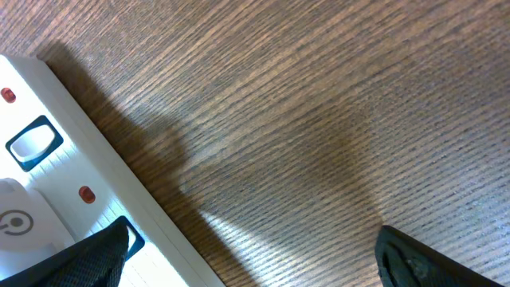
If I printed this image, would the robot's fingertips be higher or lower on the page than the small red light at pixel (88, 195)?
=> The robot's fingertips are lower in the image.
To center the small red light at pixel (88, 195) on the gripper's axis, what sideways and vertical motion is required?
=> Move 6 cm to the left and 1 cm up.
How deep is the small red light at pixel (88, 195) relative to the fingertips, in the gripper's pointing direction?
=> 1 cm ahead.
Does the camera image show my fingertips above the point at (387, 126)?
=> No.
